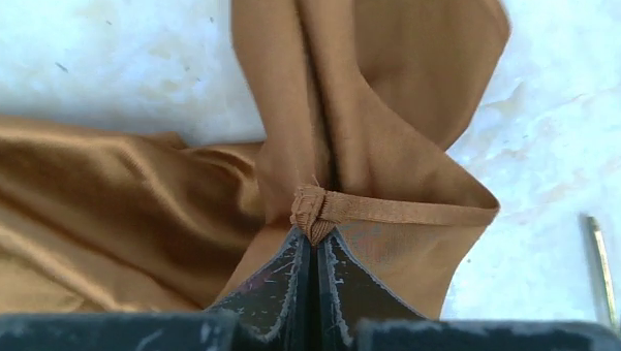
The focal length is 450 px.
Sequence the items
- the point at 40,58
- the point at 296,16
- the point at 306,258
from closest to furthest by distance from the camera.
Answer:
the point at 306,258, the point at 296,16, the point at 40,58

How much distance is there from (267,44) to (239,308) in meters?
0.17

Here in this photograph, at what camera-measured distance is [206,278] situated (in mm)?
229

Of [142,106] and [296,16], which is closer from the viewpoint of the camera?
[296,16]

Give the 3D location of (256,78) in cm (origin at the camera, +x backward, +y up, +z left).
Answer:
(-22.6, 4.9, 2.7)

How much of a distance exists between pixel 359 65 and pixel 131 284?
15.8 centimetres

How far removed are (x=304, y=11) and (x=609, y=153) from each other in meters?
0.18

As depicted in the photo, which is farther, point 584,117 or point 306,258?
point 584,117

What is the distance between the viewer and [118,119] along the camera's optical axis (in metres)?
0.24

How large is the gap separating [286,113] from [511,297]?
6.28 inches

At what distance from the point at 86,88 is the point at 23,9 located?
5.3 centimetres

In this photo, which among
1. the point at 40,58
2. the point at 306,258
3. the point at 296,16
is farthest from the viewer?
the point at 40,58

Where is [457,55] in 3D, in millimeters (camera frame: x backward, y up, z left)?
(-232, 64, -78)

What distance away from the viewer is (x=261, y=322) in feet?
0.23

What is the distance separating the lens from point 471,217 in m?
0.21

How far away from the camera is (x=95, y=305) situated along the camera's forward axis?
9.08 inches

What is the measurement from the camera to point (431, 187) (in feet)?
0.72

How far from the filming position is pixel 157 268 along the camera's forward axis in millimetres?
227

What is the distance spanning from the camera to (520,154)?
23.8 centimetres

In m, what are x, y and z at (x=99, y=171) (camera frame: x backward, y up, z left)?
(-0.222, 0.002, 0.103)

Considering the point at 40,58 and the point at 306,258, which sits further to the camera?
the point at 40,58

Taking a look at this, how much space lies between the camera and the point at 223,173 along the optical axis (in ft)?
0.77

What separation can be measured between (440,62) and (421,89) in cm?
1.8
